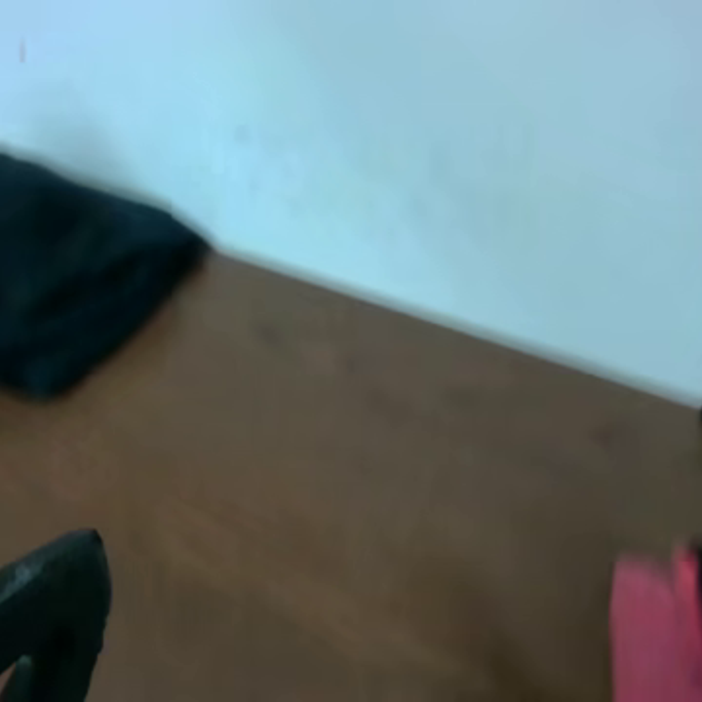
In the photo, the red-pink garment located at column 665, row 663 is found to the right of the gripper.
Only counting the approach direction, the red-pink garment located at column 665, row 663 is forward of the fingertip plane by 20 cm.
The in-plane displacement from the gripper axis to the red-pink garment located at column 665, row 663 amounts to 15 cm to the right and 27 cm down.
